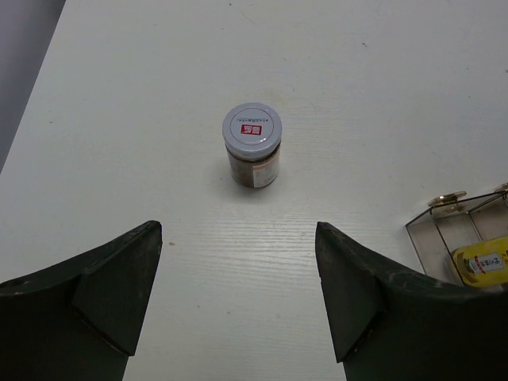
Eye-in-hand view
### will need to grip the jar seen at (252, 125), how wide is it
0.055m

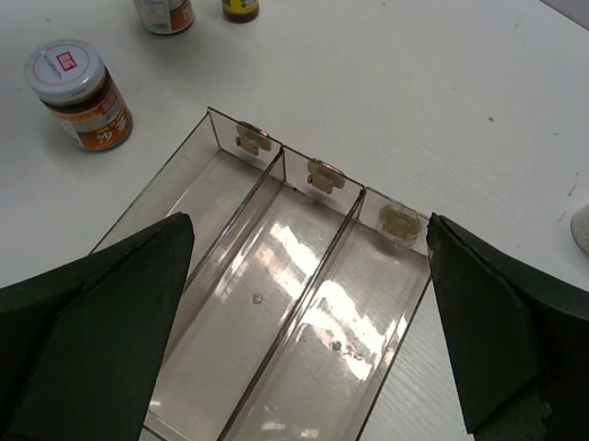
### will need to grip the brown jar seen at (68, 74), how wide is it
0.058m

